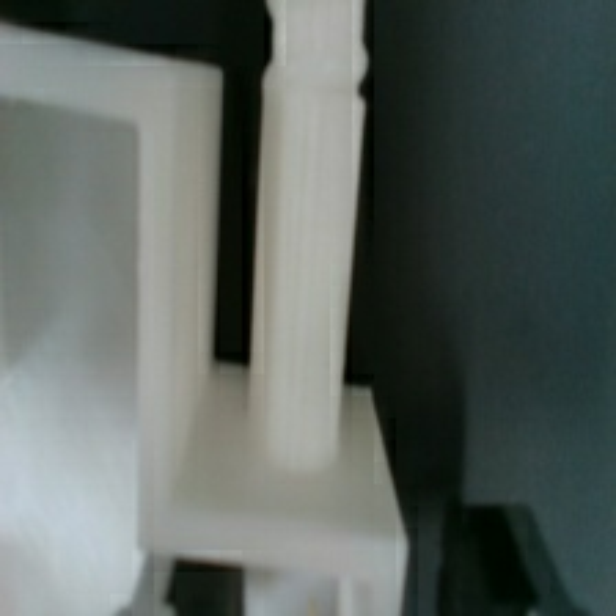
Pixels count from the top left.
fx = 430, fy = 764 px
Give me the range from the camera to pixel x=133, y=570. Use m. No need to be exact. Digits only. Answer: 0.09
If I'm looking through this camera, how far away is pixel x=435, y=284, in m? No need to be exact. Digits only. Answer: 0.08
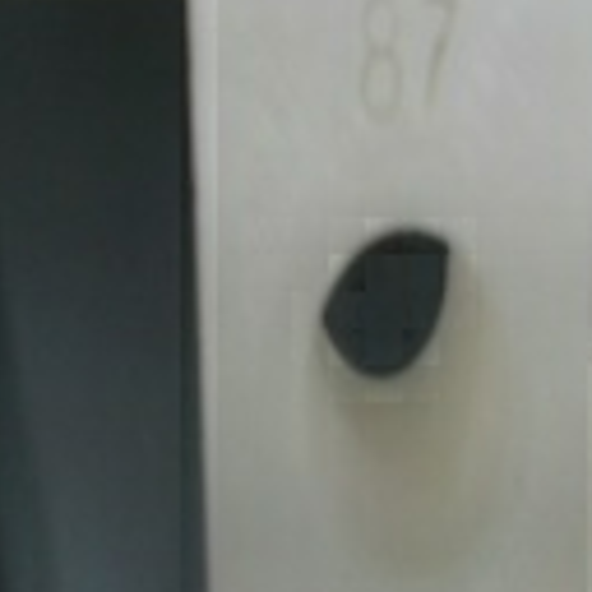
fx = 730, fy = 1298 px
Give me the range from the camera to pixel x=34, y=30. Use m. No need to be exact. Digits only. Answer: 0.17
If I'm looking through this camera, how far away is pixel x=363, y=326, in m? No need to be exact. Digits only. Answer: 0.18
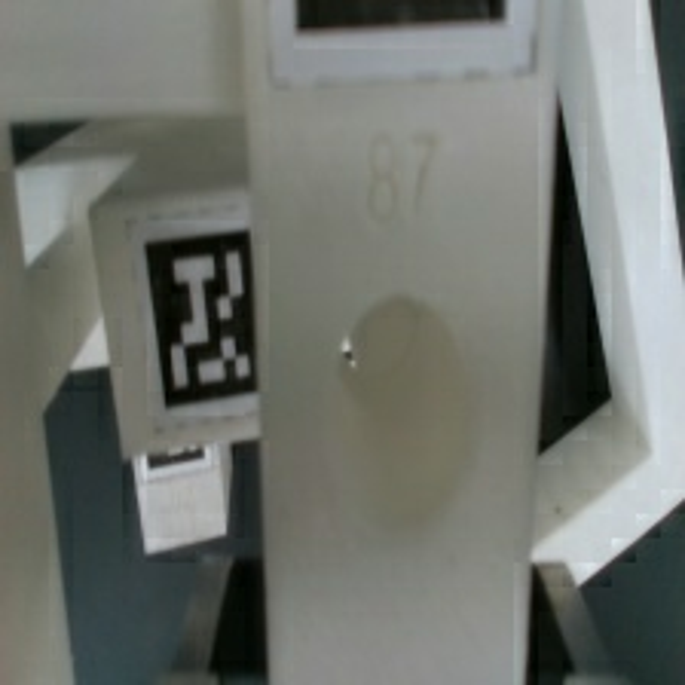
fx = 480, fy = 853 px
Give me the range from the camera to pixel x=56, y=509. Use m. No need to be exact. Digits only. Answer: 0.21
If I'm looking through this camera, how far away is pixel x=233, y=322, in m? No need to be exact. Digits only. Answer: 0.10
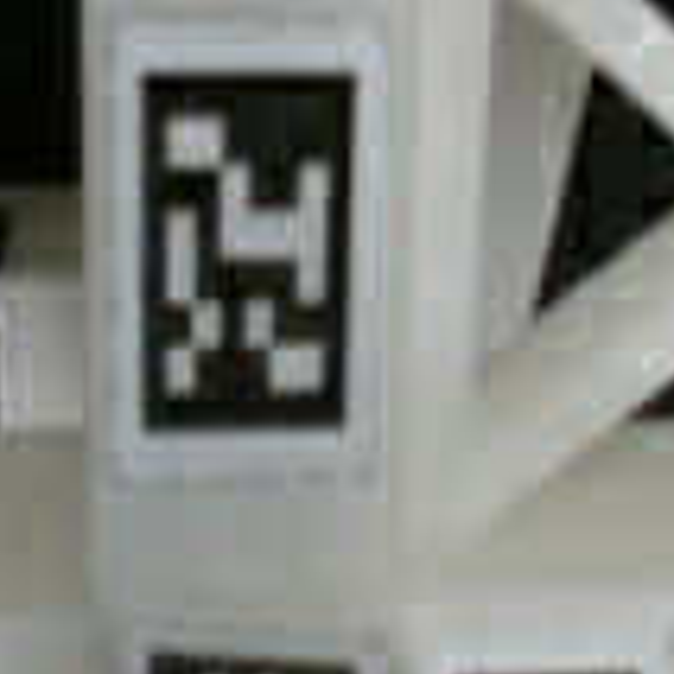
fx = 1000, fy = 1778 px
Give me the range from the camera to pixel x=314, y=104. Use m. No need to be exact. Digits only. Answer: 0.09
If I'm looking through this camera, how far away is pixel x=149, y=435, in m? No need to be exact. Digits only. Answer: 0.09
